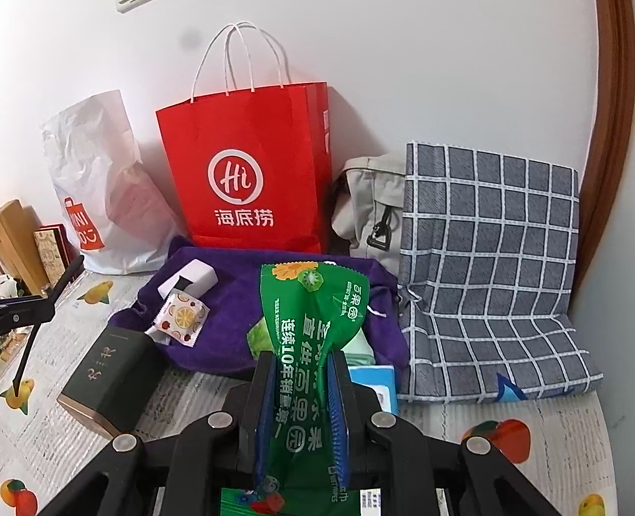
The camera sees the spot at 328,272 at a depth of 5.6 in.
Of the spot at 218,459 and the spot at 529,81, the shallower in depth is the spot at 218,459.
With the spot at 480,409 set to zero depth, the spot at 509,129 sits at 5.4 in.
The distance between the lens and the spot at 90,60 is 16.4 in.
